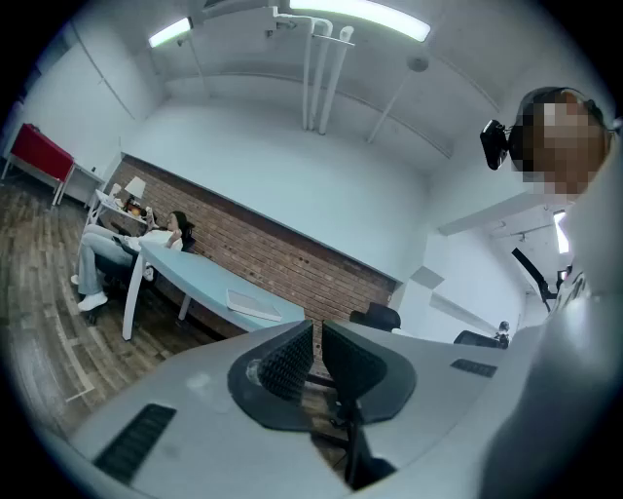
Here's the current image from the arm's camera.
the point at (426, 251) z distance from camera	1.33 meters
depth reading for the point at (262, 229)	1.50 meters
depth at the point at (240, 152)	1.45 meters
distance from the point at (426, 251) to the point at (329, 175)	1.34 meters
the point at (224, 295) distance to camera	0.73 meters
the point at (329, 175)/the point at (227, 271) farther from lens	the point at (329, 175)
